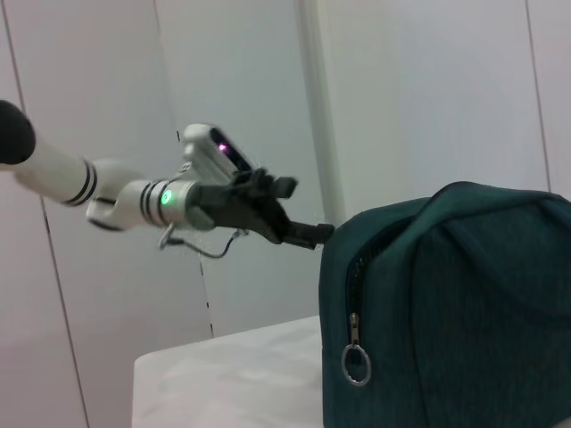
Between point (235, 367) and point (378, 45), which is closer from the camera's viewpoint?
point (235, 367)

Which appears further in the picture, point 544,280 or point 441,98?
point 441,98

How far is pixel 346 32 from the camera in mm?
1196

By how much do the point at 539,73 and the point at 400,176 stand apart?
1.332ft

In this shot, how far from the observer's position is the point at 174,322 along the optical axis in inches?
62.40

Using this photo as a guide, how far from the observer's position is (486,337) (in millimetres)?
377

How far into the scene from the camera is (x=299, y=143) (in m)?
1.488

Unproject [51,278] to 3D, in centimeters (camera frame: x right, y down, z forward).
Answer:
(-66.3, 17.1, 150.4)

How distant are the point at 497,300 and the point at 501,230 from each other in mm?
49

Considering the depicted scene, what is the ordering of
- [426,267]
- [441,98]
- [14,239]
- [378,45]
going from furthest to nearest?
[14,239] > [378,45] > [441,98] > [426,267]

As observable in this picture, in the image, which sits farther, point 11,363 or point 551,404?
point 11,363

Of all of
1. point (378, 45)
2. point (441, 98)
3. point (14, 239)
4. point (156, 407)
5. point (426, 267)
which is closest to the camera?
point (426, 267)

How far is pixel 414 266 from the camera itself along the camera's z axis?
0.368 meters

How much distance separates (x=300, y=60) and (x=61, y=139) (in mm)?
682

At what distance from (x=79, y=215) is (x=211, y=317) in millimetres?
473

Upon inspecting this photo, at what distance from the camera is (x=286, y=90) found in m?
1.469

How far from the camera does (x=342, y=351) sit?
1.320ft

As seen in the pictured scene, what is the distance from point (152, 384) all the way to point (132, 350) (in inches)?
40.33

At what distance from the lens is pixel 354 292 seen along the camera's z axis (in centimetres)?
38.9

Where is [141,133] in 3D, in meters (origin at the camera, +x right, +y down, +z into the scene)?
(-0.415, -0.231, 1.501)

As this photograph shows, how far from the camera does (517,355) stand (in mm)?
384

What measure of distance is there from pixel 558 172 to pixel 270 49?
947 millimetres

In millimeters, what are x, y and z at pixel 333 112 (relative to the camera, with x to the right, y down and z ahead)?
(104, -261, 1354)
